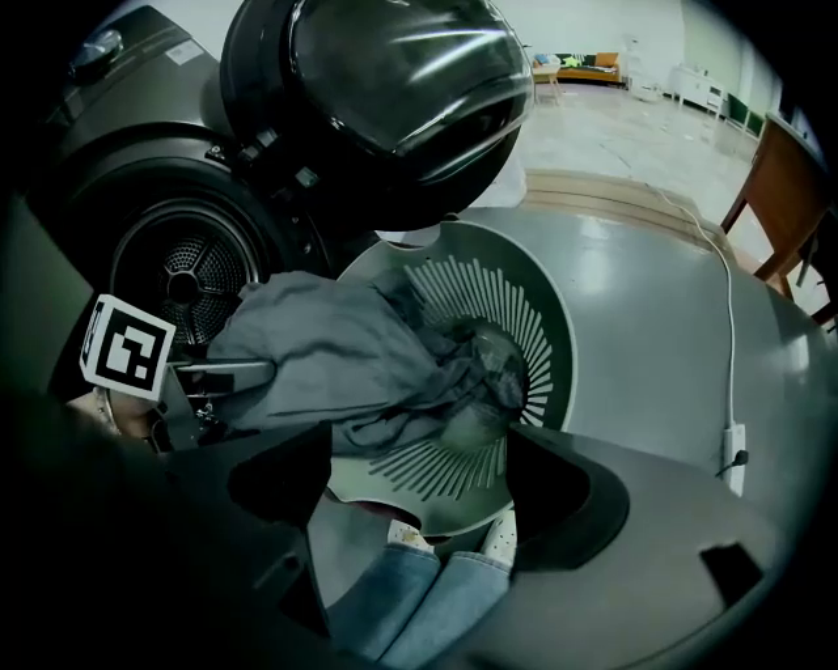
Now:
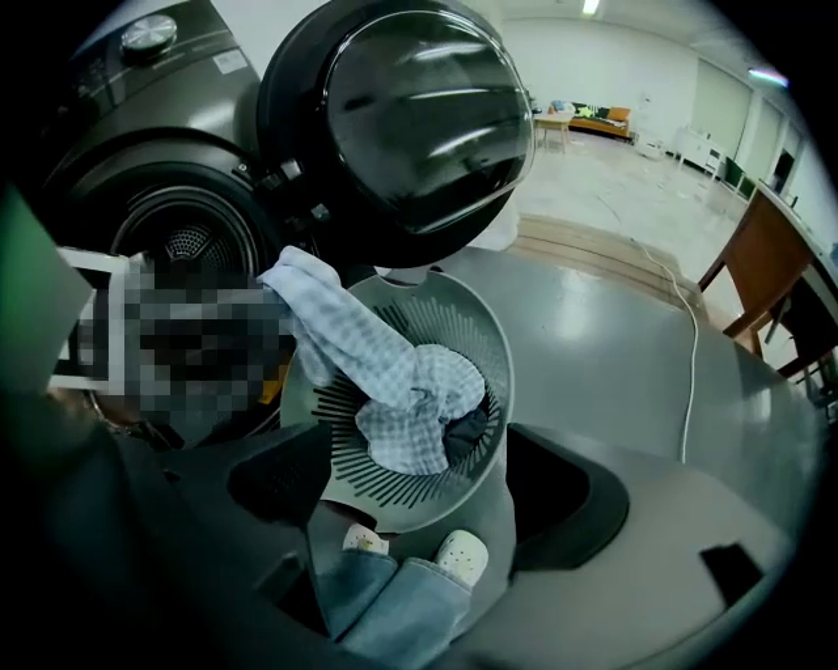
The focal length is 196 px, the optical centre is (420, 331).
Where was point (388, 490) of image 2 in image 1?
[429, 478]
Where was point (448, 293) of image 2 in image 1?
[470, 245]
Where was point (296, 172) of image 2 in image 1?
[273, 137]
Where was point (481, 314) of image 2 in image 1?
[513, 262]
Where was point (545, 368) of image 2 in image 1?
[581, 325]
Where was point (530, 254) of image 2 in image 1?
[544, 208]
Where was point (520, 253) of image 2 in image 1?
[533, 207]
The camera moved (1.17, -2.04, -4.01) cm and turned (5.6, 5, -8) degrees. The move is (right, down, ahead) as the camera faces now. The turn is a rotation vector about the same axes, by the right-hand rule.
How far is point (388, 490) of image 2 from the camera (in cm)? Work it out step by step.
Match in image 1: (429, 478)
Lens distortion: too large to triangulate
Depth by eye ≈ 25.5 cm
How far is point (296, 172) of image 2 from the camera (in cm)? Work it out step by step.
Match in image 1: (273, 137)
Lens distortion: too large to triangulate
Depth by eye ≈ 16.7 cm
